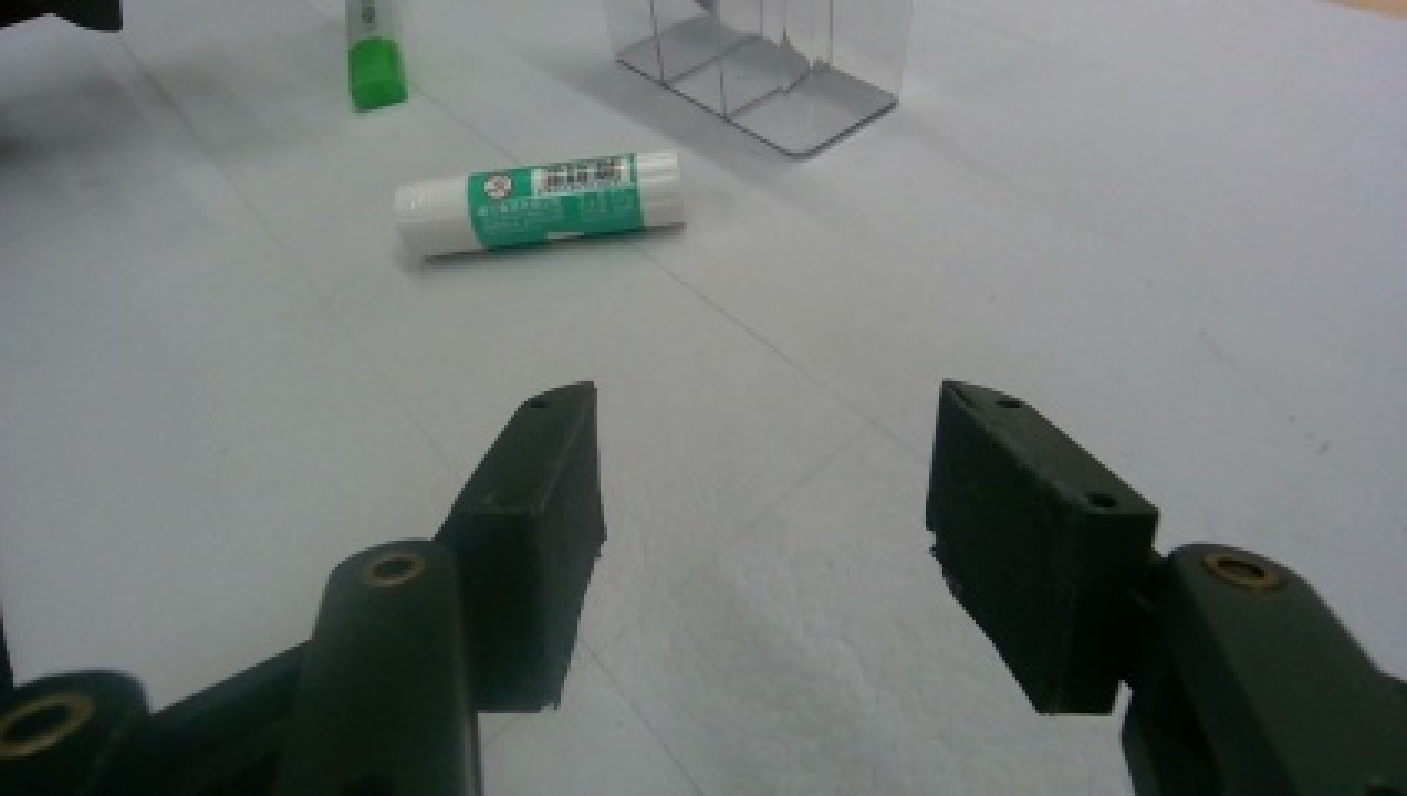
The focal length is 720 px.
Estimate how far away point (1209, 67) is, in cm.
28.3
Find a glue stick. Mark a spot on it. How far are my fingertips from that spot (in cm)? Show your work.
Where the fingertips would meet: at (759, 439), depth ≈ 11.2 cm
Glue stick: at (499, 207), depth ≈ 23.7 cm
Ahead = object depth − fingertip depth = 23.7 − 11.2 = 12.5 cm
Right of the fingertips ≈ -7.5 cm
Down from the fingertips ≈ -6.9 cm
Straight-line distance = √(ahead² + right² + down²) = √(12.5² + (-7.5)² + (-6.9)²) = 16.1 cm
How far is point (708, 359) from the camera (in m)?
0.21
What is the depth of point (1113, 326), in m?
0.21
